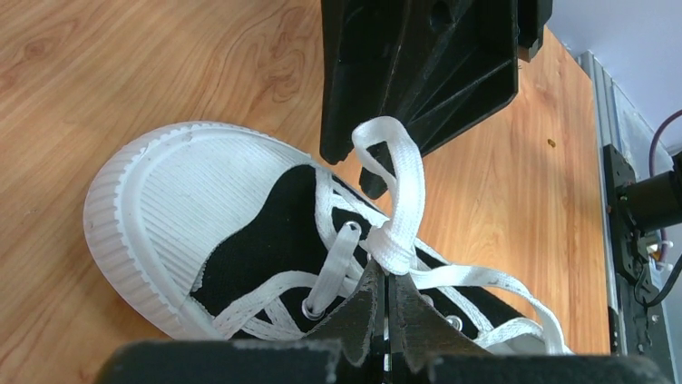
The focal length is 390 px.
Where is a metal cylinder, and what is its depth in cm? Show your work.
Location: (649, 200)
Endpoints: (644, 180), (661, 227)
Apparent size = √((661 − 644)² + (227 − 180)²) = 50 px
True size ≈ 5.9 cm
Depth = focal length × true size ÷ apparent size = 390 × 5.9 ÷ 50 = 46.0 cm
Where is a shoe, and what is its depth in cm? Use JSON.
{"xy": [233, 236], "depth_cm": 13.9}
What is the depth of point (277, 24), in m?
0.238
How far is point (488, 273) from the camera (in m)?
0.177
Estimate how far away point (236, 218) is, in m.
0.141
